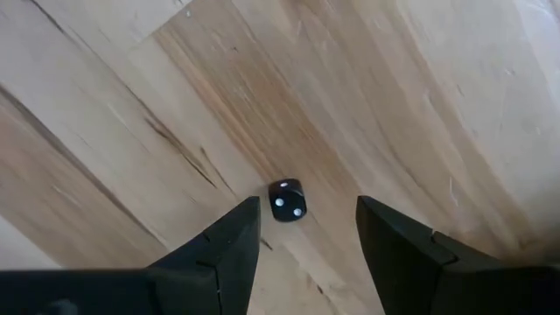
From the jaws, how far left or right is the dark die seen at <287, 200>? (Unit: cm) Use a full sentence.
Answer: Laterally, the dark die seen at <287, 200> lies away from the gripper tips by 1.0 centimeters to the left.
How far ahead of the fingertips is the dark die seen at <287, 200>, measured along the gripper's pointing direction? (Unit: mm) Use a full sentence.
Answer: Looking down the gripper's axis, the fingertips are behind the dark die seen at <287, 200> by 6 millimeters.
